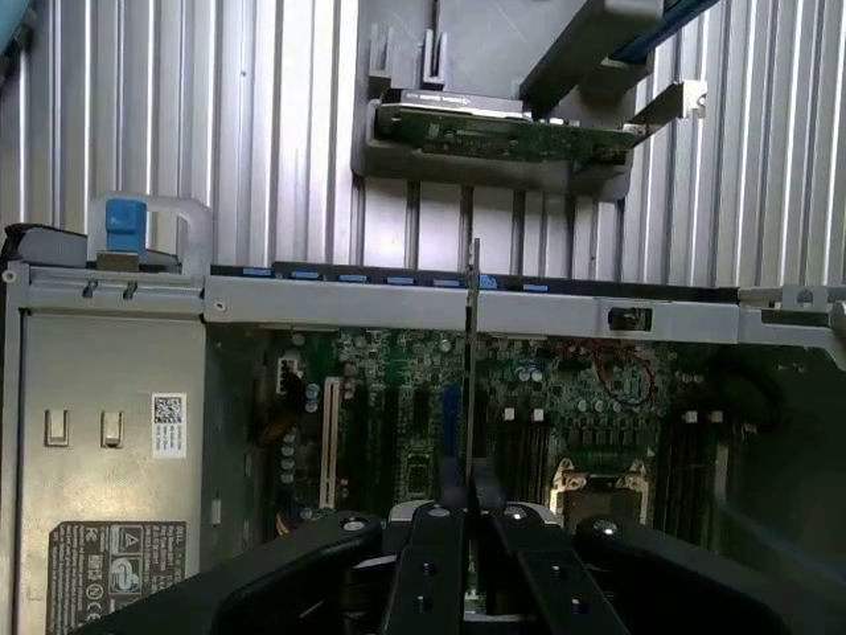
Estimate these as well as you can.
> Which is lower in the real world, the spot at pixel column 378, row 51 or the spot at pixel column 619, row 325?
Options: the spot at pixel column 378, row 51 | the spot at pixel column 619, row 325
the spot at pixel column 378, row 51
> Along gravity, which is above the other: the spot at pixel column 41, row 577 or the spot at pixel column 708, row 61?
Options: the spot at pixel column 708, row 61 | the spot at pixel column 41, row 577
the spot at pixel column 41, row 577
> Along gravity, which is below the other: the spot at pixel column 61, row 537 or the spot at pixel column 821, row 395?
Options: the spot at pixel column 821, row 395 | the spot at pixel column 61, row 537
the spot at pixel column 821, row 395
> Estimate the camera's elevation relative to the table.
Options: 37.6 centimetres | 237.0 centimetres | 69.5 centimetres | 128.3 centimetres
37.6 centimetres
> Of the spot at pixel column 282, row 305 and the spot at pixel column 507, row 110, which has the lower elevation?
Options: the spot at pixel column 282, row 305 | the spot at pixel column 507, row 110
the spot at pixel column 507, row 110
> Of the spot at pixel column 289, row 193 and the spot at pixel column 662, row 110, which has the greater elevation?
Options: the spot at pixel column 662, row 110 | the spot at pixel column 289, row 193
the spot at pixel column 662, row 110
